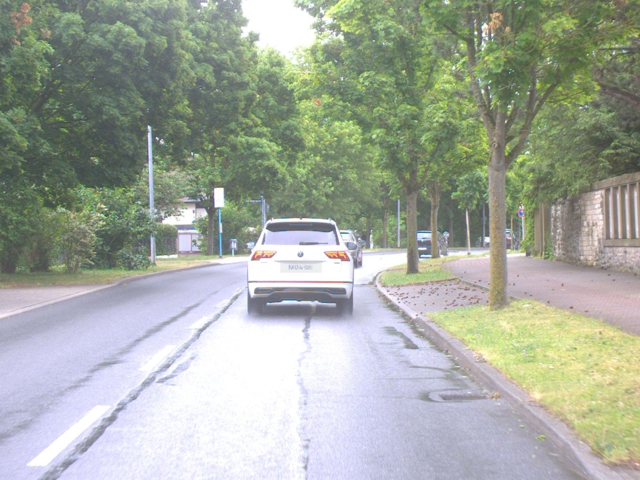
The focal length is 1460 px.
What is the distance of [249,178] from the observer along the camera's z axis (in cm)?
7345

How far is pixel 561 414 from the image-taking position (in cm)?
1106

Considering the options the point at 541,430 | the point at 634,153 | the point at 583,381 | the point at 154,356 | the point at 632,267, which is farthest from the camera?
the point at 634,153

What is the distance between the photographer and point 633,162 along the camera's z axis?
36599 millimetres

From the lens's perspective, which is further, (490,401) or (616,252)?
(616,252)

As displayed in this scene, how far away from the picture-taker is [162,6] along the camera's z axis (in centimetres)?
3552

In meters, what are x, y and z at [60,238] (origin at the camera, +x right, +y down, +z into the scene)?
(-7.69, -0.04, 43.16)

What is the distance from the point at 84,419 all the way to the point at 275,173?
6063 centimetres

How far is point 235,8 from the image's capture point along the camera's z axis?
5504 centimetres

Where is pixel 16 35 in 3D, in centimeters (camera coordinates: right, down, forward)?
(-546, -365, 2617)

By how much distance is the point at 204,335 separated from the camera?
1992cm

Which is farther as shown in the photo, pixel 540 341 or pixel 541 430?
pixel 540 341

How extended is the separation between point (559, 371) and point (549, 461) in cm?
424

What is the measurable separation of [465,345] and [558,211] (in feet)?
92.4

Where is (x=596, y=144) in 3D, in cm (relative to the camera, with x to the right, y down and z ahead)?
(710, -245, 3741)

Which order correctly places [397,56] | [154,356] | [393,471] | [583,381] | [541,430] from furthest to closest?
[397,56], [154,356], [583,381], [541,430], [393,471]

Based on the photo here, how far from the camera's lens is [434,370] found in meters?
15.9

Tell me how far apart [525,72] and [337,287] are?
225 inches

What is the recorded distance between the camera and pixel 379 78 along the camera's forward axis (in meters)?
39.5

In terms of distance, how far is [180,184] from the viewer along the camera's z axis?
67.5m

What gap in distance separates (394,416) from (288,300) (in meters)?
12.0

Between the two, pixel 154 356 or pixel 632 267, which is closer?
pixel 154 356

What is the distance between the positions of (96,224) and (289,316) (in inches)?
765
